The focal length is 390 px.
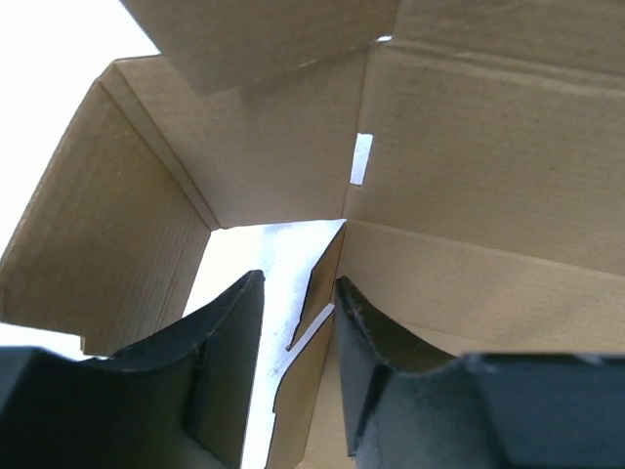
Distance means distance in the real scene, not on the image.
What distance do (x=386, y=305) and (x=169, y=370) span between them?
143 mm

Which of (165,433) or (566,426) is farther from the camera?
(165,433)

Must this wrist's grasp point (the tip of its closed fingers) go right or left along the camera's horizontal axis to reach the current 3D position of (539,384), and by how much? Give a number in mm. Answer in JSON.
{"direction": "right", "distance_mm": 24}

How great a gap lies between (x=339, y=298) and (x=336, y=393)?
107mm

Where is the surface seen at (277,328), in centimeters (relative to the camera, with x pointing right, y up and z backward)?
(-1.7, -4.8, -20.4)

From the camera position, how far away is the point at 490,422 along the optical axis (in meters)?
0.030

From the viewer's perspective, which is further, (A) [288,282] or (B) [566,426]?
(A) [288,282]

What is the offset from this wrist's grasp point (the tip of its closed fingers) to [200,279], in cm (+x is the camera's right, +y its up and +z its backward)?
(-5.5, -0.5, -5.9)

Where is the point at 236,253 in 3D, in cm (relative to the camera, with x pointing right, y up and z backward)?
(-4.0, -0.8, -20.7)

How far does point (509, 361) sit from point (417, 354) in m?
0.043

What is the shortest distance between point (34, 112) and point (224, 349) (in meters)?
0.209

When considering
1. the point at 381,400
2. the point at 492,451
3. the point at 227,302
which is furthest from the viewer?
the point at 227,302

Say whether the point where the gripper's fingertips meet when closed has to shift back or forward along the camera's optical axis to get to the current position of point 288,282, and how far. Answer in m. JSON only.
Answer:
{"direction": "forward", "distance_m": 0.054}

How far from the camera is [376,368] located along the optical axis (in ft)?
0.211

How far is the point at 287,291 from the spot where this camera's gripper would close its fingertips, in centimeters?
5.6

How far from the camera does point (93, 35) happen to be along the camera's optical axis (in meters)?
0.213

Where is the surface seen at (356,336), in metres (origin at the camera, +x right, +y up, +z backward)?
(0.011, -0.022, -0.088)

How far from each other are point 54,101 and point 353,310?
8.45 inches

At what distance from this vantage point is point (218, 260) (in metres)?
0.208

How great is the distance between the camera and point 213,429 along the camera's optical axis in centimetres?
8.0

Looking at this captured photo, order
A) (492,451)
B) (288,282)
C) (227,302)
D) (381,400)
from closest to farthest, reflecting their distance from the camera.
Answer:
(492,451) < (381,400) < (227,302) < (288,282)

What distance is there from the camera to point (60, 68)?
21.4cm

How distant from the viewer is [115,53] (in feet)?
0.695

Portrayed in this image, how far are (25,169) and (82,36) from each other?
8.1 cm

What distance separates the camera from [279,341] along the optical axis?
203mm

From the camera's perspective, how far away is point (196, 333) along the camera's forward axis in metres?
0.086
